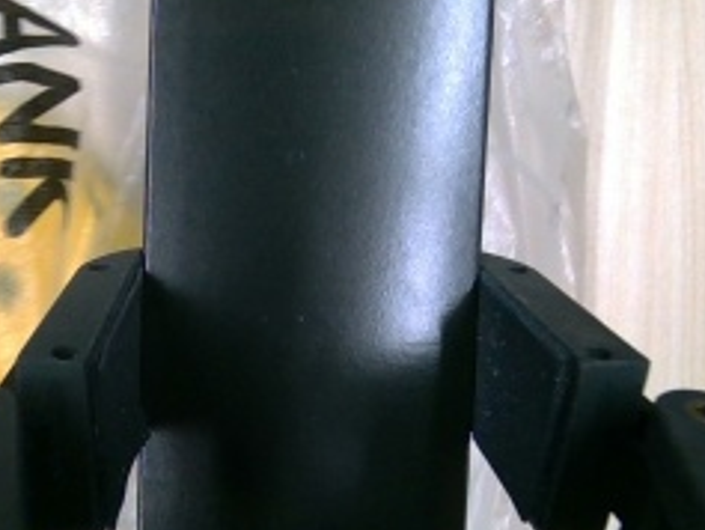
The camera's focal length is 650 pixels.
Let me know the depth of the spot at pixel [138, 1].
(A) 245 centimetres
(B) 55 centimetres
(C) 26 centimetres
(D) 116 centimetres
(C) 26 centimetres

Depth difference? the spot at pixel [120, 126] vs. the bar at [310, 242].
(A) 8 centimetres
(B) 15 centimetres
(B) 15 centimetres

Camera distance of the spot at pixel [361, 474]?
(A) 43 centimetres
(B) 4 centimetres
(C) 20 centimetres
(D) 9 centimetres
(D) 9 centimetres

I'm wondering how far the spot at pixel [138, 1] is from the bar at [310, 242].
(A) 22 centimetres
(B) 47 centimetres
(A) 22 centimetres

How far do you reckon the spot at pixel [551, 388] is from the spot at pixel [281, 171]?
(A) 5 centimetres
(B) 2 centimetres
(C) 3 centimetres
(A) 5 centimetres

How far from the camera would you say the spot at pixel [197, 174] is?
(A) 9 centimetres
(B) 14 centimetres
(A) 9 centimetres

